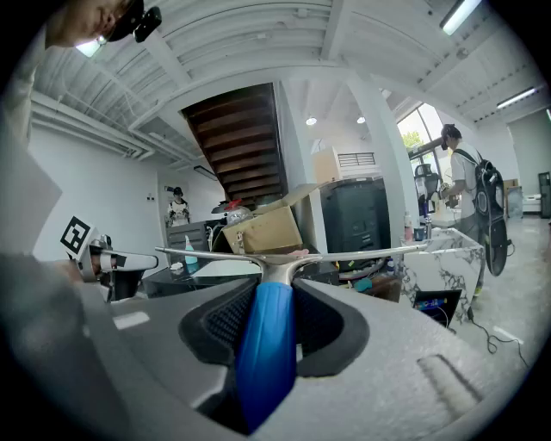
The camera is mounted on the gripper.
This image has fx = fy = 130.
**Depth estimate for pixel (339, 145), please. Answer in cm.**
Estimated at 515.8cm.

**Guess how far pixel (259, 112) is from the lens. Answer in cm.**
152.3cm.

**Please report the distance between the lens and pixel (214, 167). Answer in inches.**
83.3in, roughly.

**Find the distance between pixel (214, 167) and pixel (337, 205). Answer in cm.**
The distance is about 208.5cm.

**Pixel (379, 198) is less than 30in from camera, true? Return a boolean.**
False

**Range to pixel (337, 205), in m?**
It's 1.161m away.

